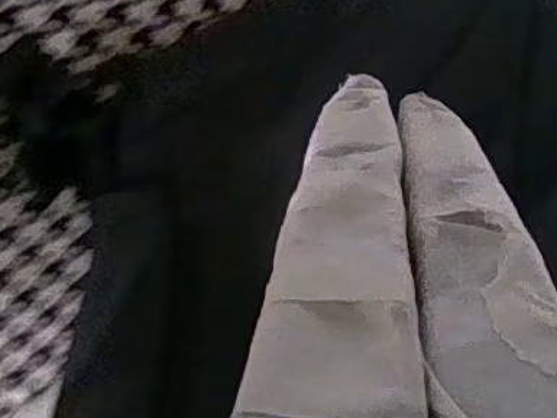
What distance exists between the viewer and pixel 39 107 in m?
0.481

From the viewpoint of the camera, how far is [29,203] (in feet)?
1.683

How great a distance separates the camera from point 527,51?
33.3 centimetres

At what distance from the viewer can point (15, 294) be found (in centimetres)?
53.4

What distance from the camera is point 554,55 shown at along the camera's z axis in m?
0.328

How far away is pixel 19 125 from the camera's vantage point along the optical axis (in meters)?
0.490
